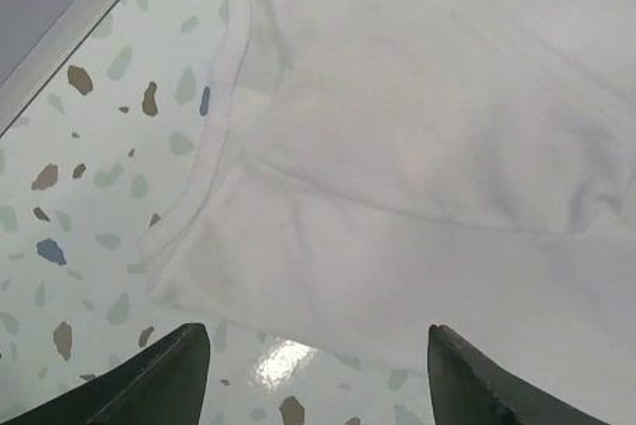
1. aim check on the white t-shirt at (478, 156), tolerance 5 centimetres
A: No
B: Yes
A: No
2. Along the gripper's forward direction, how far do the fingertips have left to the white t-shirt at (478, 156)?
A: 3.6 centimetres
B: 7.1 centimetres
C: 14.1 centimetres
C: 14.1 centimetres
